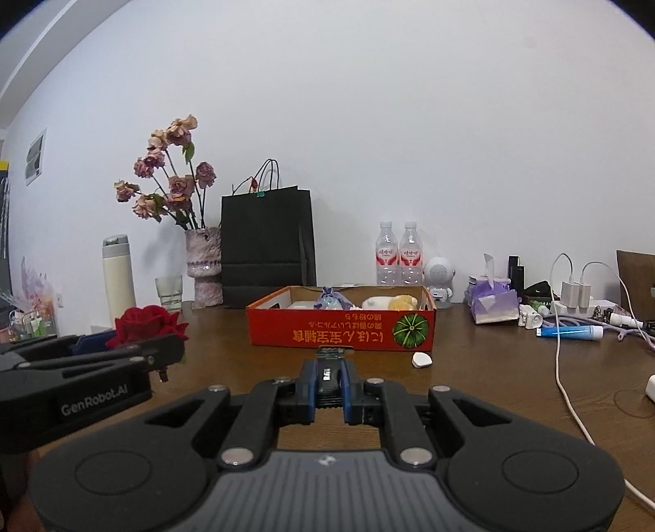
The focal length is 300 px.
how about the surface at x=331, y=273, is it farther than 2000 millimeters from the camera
No.
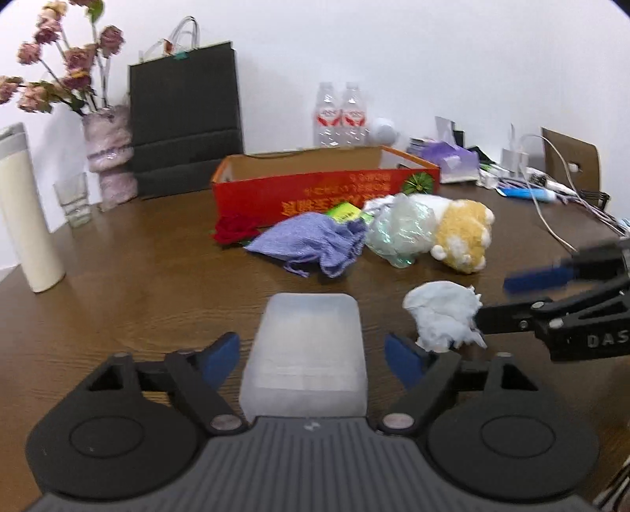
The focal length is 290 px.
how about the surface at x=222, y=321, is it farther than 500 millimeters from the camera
No.
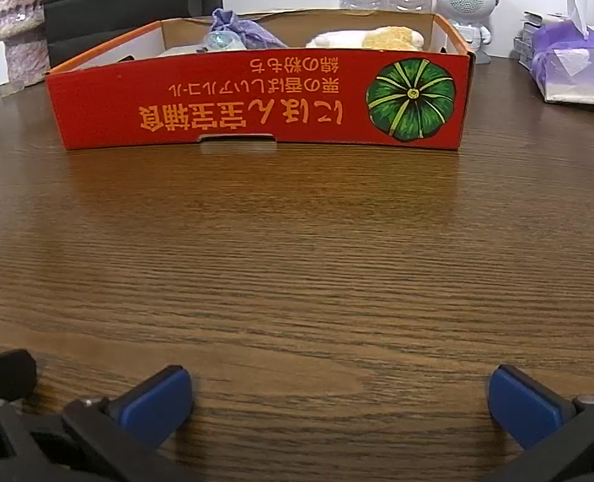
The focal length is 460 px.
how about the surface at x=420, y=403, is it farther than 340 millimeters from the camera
No.
